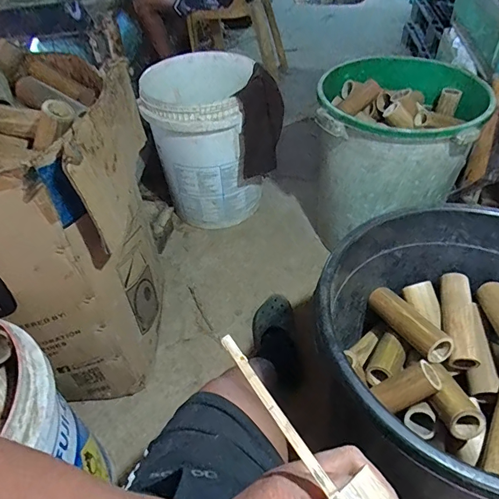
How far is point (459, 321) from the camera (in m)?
0.747
